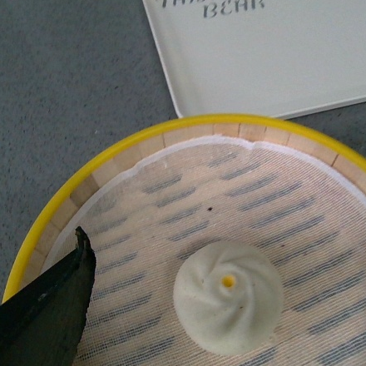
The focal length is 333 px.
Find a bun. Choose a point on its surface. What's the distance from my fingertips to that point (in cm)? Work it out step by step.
Where the fingertips would meet: pixel (227, 255), depth ≈ 10.2 cm
Bun: pixel (228, 295), depth ≈ 15.8 cm
Ahead = object depth − fingertip depth = 15.8 − 10.2 = 5.6 cm
Right of the fingertips ≈ 0.5 cm
Down from the fingertips ≈ 3.1 cm
Distance = √(ahead² + right² + down²) = √(5.6² + 0.5² + 3.1²) = 6.4 cm
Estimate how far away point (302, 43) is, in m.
0.361
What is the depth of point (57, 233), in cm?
19.0
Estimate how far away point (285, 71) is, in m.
0.336
